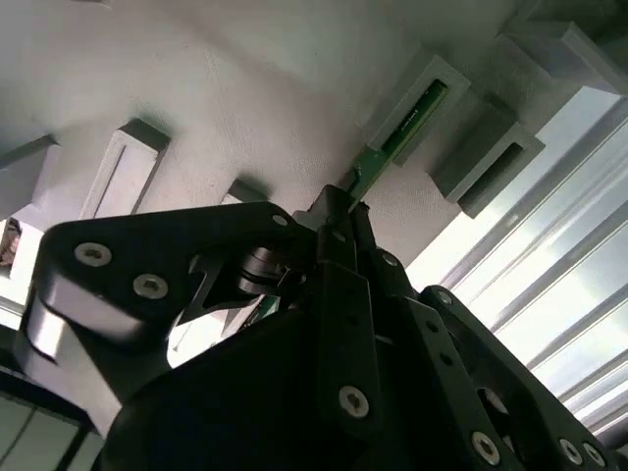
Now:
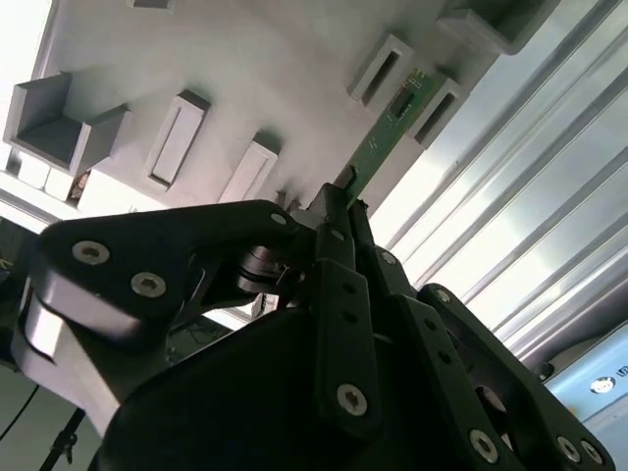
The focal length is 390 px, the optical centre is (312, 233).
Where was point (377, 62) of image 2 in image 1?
[412, 95]
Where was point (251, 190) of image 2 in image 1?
hidden
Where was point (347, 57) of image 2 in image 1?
[366, 82]
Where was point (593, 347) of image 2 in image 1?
out of view
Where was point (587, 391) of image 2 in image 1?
out of view
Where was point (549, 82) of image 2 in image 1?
out of view
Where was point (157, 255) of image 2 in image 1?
on the gripper
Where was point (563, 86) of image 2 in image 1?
out of view
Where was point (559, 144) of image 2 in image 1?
out of view
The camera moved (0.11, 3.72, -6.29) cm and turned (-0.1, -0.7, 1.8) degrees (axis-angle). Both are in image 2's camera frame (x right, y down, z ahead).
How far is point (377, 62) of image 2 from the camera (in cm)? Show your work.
Same point in image 1: (412, 95)
Lens distortion: small
Corrected for the turn = (412, 95) rotated by (0.1, 0.7, -1.8) degrees = (413, 91)
Disparity in x = 413 - 377 = 36 px
Pixels from centre = 413 - 312 = 101 px
Depth = (focal length · move right - pixels from centre · move ahead) / disparity = (390 · 0.11 - 101 · (-6.29)) / 36 = (42.9 - (-635.29)) / 36 = 678.19 / 36 = 18.8 cm
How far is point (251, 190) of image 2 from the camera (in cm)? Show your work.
Same point in image 1: hidden, so can't triangulate
Depth ≈ 23.6 cm
